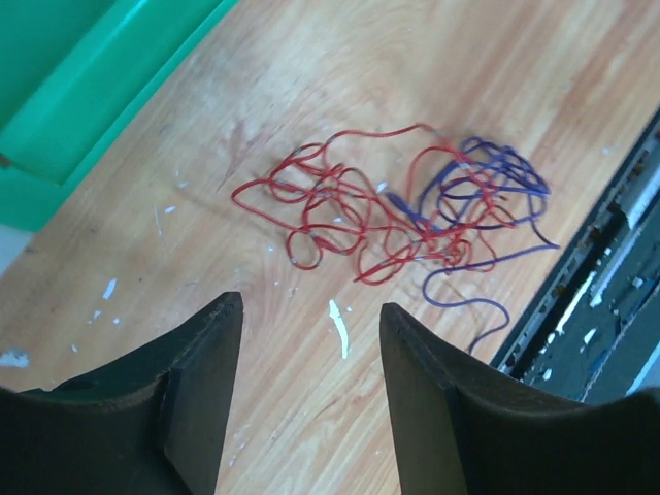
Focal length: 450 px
How far from the camera would you say the surface at <358, 377> is?
=> 23.4 cm, roughly.
How far from the camera would you say the surface at <294, 428> is?
=> 22.2 cm, roughly.
How far from the camera would you say the surface at <259, 284> is?
=> 19.5 cm, roughly.
How far from the camera would you say the surface at <250, 175> is?
=> 18.2 cm, roughly.
How far from the camera would you say the surface at <241, 448> is?
=> 21.1 cm, roughly.
How far from the camera would you say the surface at <88, 305> is?
=> 16.5 cm, roughly.
Guess how far the surface at <86, 271> is from the lens.
=> Its depth is about 16.2 cm.
I need the actual distance from the surface at <259, 284> to the surface at <88, 305>, not the on-screen one.
=> It's about 6.8 cm.
